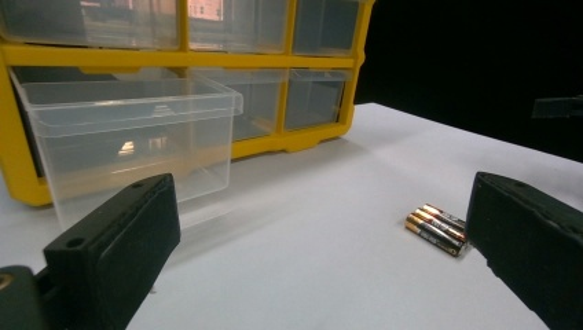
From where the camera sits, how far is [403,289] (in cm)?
20.1

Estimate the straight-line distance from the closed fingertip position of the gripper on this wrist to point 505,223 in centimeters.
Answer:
5.8

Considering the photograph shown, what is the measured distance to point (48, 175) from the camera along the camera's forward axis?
0.161m

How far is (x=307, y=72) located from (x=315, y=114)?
0.234ft

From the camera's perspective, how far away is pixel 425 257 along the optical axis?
9.17 inches

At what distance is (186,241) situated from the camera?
21.6 centimetres

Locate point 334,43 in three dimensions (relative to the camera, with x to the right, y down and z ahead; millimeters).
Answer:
(59, -159, 389)

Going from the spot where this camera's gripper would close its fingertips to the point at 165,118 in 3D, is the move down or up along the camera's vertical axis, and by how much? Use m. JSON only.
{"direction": "up", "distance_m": 0.034}

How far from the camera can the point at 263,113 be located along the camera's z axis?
35.3 centimetres

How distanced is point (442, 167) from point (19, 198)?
1.483 feet

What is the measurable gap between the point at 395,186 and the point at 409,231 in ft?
0.286

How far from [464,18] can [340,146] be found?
736mm

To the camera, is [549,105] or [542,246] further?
[549,105]

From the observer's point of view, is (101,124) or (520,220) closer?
(520,220)

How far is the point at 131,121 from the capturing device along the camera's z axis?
16.4 centimetres

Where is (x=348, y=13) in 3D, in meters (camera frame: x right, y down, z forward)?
(0.077, -0.198, 0.387)

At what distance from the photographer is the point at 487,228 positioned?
8.1 centimetres

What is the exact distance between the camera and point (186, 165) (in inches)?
8.31

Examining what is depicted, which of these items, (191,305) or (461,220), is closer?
(191,305)

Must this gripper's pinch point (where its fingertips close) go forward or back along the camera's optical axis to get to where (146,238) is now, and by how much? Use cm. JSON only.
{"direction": "back", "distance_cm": 4.2}

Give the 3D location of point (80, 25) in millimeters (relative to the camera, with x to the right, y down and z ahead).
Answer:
(-150, -99, 211)

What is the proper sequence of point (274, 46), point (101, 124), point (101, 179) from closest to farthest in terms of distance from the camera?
point (101, 124), point (101, 179), point (274, 46)

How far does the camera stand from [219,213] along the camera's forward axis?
25.0 centimetres

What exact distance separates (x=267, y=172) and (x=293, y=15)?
17.4cm

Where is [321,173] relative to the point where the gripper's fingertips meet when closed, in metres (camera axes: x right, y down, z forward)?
(0.025, 0.004, 0.231)

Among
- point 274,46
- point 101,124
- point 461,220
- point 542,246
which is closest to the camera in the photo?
point 542,246

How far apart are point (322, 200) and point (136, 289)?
236mm
